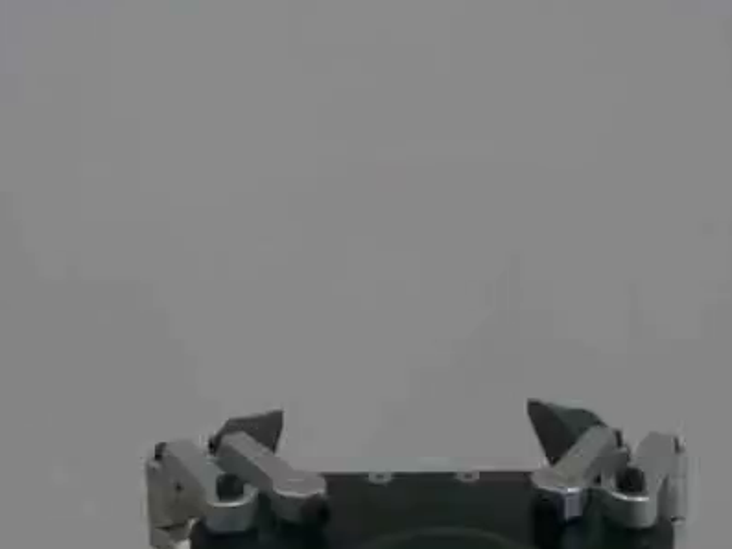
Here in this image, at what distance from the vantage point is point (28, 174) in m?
0.632

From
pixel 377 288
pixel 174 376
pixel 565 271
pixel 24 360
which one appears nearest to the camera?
pixel 565 271

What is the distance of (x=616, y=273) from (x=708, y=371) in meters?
0.086

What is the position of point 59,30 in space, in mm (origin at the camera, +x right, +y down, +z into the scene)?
(-334, -266, 658)

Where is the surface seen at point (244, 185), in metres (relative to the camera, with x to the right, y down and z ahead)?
(-0.106, -0.078, 0.527)

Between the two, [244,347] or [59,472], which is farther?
[59,472]

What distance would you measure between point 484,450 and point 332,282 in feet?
0.559

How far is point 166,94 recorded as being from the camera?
57.8 cm

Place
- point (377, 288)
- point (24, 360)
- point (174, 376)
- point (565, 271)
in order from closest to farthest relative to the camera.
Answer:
1. point (565, 271)
2. point (377, 288)
3. point (174, 376)
4. point (24, 360)

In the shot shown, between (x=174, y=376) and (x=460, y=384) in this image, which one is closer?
(x=460, y=384)

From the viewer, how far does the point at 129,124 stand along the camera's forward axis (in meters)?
0.589

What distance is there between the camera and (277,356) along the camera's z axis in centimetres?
48.5

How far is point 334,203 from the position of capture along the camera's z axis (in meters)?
0.492

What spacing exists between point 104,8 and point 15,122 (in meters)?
0.156

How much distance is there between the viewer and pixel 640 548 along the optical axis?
11.4 centimetres

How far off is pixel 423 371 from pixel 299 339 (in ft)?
0.340

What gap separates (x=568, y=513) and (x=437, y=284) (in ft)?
1.082

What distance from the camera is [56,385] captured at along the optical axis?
0.571 meters

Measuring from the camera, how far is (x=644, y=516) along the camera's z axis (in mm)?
118

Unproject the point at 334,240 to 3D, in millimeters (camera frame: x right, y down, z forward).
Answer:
(-25, -27, 485)

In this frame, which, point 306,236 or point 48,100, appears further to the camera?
point 48,100

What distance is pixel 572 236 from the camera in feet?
1.385

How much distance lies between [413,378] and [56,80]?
0.504 meters
